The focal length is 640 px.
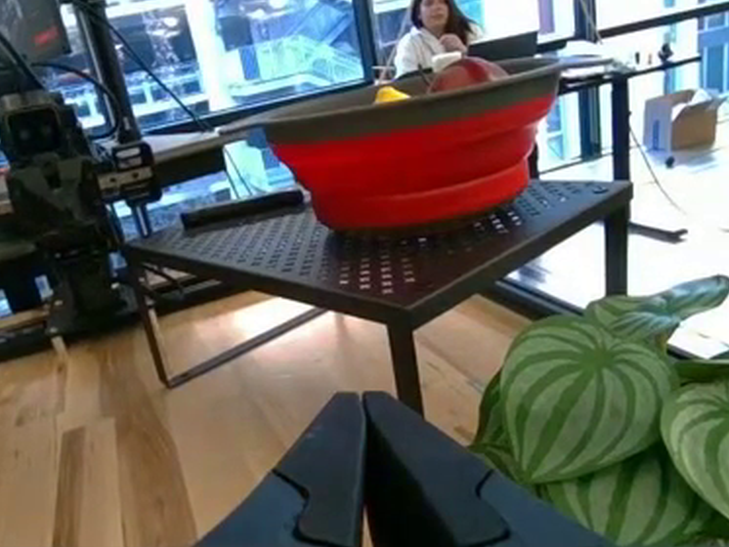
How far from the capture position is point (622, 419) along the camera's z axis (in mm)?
205

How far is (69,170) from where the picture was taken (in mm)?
528

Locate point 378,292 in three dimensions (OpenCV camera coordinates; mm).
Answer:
(6, 9, 311)

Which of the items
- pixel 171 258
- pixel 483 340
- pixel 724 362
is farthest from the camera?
pixel 483 340

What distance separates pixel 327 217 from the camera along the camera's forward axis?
0.40m

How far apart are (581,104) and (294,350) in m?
4.24

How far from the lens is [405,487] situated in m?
0.07

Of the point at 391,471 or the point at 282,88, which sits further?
the point at 282,88

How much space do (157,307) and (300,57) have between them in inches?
124.66

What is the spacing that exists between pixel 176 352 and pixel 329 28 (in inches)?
132.64

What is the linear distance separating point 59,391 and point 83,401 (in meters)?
0.04

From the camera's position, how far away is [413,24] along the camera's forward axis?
10.619 ft

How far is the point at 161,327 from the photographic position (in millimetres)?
712

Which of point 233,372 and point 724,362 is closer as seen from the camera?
point 724,362

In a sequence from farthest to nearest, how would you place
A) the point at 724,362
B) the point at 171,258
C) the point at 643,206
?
1. the point at 643,206
2. the point at 171,258
3. the point at 724,362

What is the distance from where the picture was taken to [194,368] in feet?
1.93

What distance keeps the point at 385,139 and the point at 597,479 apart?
0.658ft

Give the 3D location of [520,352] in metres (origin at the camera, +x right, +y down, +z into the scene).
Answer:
(0.055, 0.028, 0.231)

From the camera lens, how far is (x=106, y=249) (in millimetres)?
703

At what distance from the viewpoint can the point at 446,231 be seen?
0.39 metres

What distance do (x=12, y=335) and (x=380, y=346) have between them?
1.419ft

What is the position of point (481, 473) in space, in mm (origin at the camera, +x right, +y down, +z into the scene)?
(14, 24, 75)
